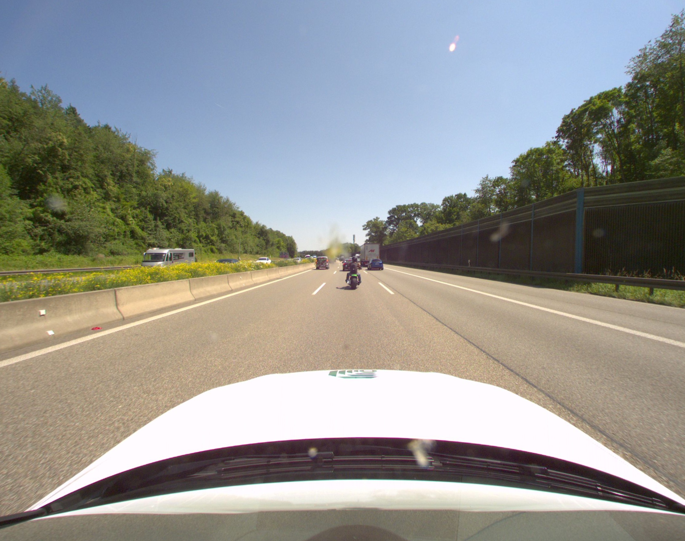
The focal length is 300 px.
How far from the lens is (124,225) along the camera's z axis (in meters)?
47.6

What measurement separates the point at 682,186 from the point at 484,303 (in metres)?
10.9

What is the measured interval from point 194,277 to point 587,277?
54.8 ft

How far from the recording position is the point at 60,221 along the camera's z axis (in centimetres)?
3508

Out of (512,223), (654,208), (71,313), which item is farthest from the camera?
(512,223)

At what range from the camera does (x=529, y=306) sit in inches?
346

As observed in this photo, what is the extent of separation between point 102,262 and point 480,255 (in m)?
41.4

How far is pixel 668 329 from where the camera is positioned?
5.87 metres

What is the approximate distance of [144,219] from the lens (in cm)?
5046

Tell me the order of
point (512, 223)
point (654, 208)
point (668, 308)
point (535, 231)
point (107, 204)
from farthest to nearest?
point (107, 204) > point (512, 223) > point (535, 231) > point (654, 208) > point (668, 308)

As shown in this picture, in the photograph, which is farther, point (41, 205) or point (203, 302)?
point (41, 205)

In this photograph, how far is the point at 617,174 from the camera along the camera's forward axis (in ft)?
164

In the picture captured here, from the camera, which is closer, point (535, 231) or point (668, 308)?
point (668, 308)

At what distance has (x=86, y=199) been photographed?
134ft

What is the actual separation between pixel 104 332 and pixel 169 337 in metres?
1.88

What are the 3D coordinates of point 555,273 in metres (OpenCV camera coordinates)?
(10.53, 0.13, 14.40)

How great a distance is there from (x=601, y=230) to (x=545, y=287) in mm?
3657

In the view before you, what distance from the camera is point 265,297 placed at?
39.4ft

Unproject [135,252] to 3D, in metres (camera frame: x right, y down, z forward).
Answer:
(-30.98, -2.77, 45.11)

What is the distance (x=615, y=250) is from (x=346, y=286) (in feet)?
42.7

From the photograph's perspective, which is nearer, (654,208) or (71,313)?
(71,313)

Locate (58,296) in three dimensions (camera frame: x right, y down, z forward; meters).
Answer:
(-5.91, 0.53, 6.34)

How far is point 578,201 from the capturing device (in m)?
14.6
